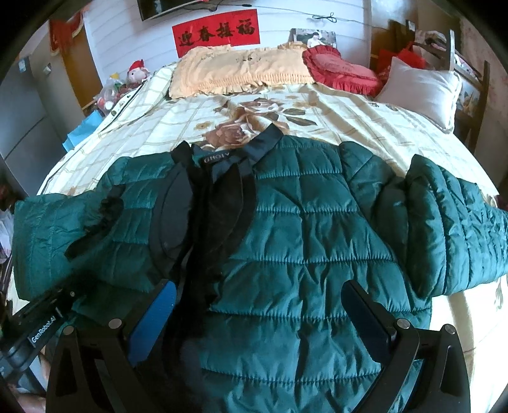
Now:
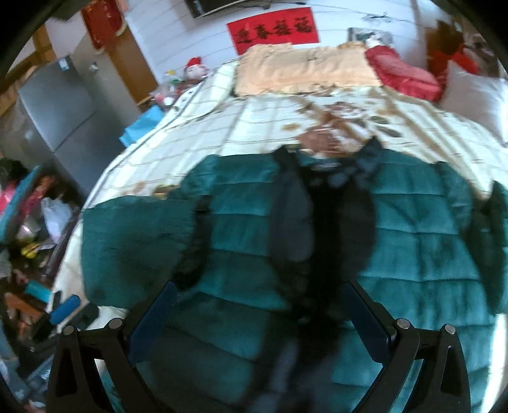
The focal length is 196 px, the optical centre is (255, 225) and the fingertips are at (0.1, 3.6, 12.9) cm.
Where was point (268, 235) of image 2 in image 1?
[149, 226]
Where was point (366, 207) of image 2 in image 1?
[244, 192]
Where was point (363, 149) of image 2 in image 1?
[256, 137]
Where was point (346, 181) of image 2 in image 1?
[228, 169]
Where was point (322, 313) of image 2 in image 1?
[190, 296]
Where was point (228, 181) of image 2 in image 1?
[131, 180]
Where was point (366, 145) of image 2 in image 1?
[258, 134]
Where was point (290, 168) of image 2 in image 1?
[181, 163]
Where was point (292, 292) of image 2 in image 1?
[160, 275]
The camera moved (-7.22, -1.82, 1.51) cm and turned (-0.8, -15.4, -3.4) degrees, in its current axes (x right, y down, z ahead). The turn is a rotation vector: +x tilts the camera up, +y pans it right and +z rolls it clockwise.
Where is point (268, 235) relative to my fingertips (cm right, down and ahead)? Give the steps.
Same point in image 1: (149, 226)
Lens distortion: too large to triangulate
Depth by eye: about 20.2 cm
Right of the camera = (x - centre x) * depth / focal length = (268 - 255) * 20.2 / 196 = 1.3 cm
Down from the camera = (y - centre y) * depth / focal length = (235 - 225) * 20.2 / 196 = 1.0 cm
From the fingertips = (right, down, depth) - fingertips = (1.3, 1.0, 20.2) - (0.1, 3.6, 12.9) = (1.2, -2.6, 7.3) cm
Would the fingertips close on that exact spot? no
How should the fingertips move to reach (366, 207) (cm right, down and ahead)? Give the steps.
Same point in image 1: (244, 192)
Lens distortion: too large to triangulate
Depth by eye: about 18.4 cm
Right of the camera: about 11.7 cm
Down from the camera: about -1.9 cm
From the fingertips = (right, down, depth) - fingertips = (11.7, -1.9, 18.4) - (0.1, 3.6, 12.9) = (11.6, -5.5, 5.5) cm
Would the fingertips close on that exact spot? no
